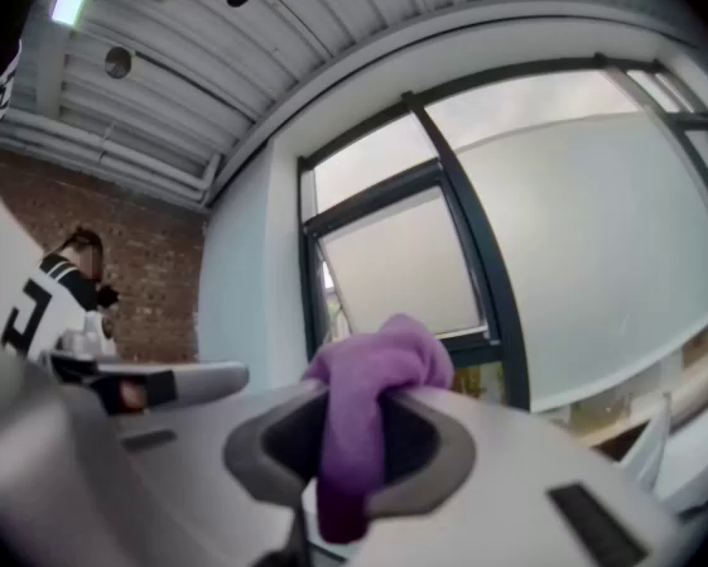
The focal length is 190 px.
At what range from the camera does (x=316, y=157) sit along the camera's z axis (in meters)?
1.330

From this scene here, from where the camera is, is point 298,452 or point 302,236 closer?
point 298,452

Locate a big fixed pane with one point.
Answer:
(586, 246)

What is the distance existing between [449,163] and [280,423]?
985 millimetres

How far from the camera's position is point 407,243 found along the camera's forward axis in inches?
39.33

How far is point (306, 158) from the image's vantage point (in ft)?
4.489

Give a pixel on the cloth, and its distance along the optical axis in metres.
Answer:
(365, 403), 0.080 metres

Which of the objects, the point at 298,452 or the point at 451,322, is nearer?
the point at 298,452

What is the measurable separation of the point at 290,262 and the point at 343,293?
0.381m

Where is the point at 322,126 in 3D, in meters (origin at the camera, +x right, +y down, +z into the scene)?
(-0.218, -1.118, 1.132)

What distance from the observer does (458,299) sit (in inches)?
34.76

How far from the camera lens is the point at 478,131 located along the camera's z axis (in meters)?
0.746

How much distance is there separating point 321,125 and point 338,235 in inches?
32.88

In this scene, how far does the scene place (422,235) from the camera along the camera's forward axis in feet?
3.147

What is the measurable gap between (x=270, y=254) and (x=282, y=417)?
0.972 meters

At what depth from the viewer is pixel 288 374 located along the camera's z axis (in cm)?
81.9

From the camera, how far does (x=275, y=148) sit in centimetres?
111.9

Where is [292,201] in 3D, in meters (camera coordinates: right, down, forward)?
(-0.402, -0.540, 1.161)

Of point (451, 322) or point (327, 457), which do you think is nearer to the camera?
point (327, 457)
